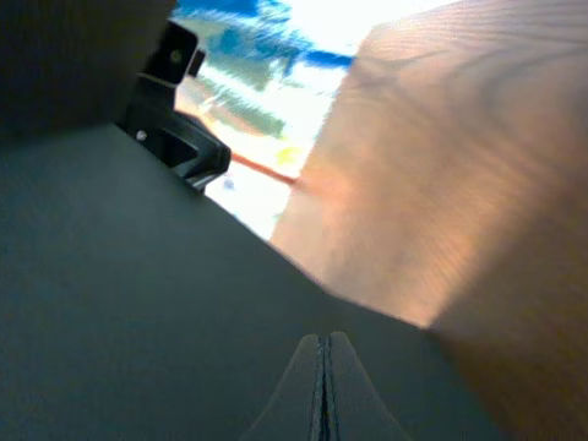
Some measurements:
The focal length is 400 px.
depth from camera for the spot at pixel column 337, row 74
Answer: roughly 92.3 centimeters
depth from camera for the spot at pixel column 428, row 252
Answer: roughly 33.0 centimeters
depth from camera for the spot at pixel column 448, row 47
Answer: roughly 43.0 centimeters
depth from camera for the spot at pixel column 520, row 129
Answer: roughly 27.2 centimeters
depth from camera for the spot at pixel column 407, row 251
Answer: roughly 36.2 centimeters
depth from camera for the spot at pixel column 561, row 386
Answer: roughly 18.1 centimeters
